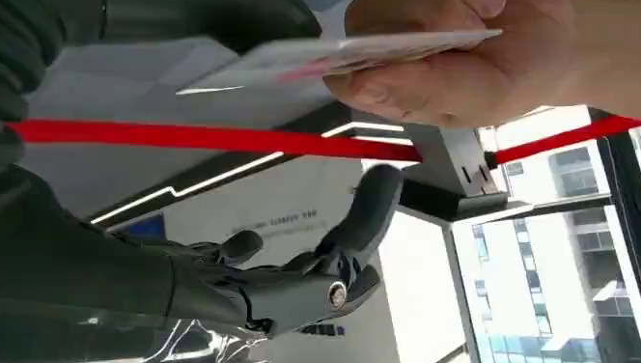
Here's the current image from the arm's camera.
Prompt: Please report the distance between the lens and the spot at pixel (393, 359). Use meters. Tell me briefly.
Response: Somewhere near 2.78 m.

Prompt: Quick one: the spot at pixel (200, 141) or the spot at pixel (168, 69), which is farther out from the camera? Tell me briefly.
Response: The spot at pixel (168, 69) sits farther back.

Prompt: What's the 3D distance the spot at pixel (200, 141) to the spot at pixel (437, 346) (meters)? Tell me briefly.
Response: About 2.94 m apart.

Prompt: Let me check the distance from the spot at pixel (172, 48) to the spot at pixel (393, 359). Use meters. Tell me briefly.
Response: Straight line: 2.32 m.

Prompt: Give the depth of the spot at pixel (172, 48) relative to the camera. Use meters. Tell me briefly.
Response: Close to 2.07 m.

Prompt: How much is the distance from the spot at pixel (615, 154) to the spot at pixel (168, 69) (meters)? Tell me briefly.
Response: My estimate is 2.91 m.

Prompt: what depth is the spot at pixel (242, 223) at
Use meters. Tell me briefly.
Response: Depth: 3.61 m.

